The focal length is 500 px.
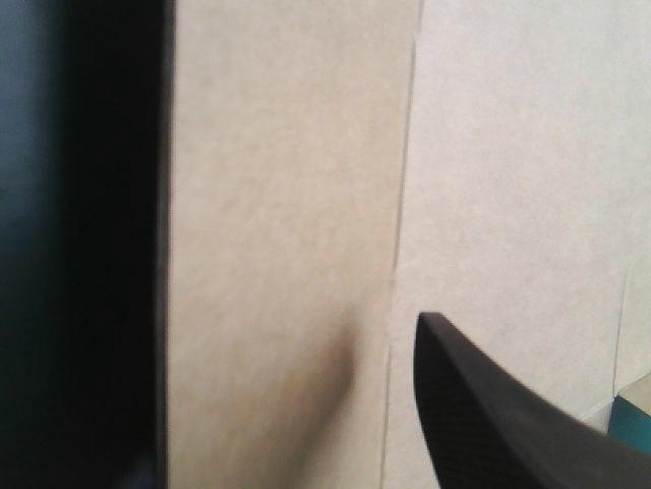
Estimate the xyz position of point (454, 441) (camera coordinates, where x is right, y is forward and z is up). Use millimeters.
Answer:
(24, 92, -40)

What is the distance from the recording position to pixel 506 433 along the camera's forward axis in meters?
0.071

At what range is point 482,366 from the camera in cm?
9.3

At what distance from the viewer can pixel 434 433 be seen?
10.4 cm

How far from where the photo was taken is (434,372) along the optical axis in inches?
4.00

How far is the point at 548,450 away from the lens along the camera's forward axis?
0.215ft

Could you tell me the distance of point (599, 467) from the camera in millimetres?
61

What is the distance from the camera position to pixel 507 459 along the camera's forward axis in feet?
0.220

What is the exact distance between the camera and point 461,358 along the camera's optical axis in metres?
0.094

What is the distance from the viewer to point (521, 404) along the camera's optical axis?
7.9 centimetres
